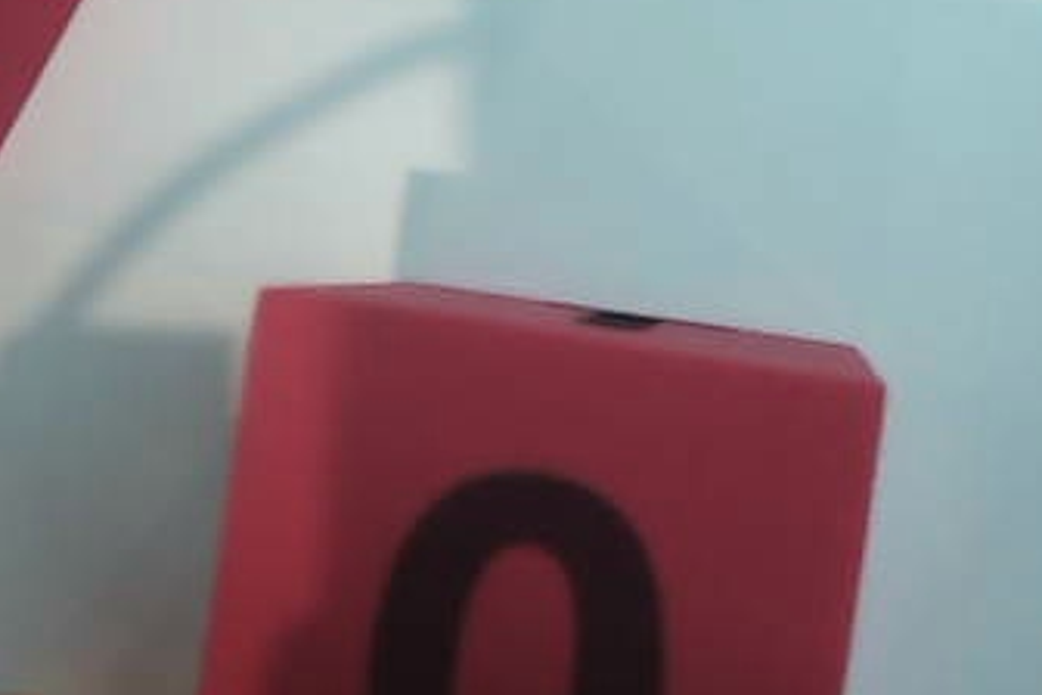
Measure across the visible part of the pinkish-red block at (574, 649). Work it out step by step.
True size ~ 4.9 cm
Edge pixels: (218, 597), (838, 688)
Size in pixels = sqrt((838 - 218)**2 + (688 - 597)**2) = 627 px
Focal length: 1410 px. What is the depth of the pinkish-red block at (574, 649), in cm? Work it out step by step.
Distance = focal length * true size / size in pixels = 1410 * 4.9 / 627 = 11.0 cm
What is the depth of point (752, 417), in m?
0.11
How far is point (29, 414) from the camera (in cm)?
16.7
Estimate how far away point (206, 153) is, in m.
0.17
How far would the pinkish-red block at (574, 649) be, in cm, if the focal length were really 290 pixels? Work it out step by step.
Distance = focal length * true size / size in pixels = 290 * 4.9 / 627 = 2.3 cm
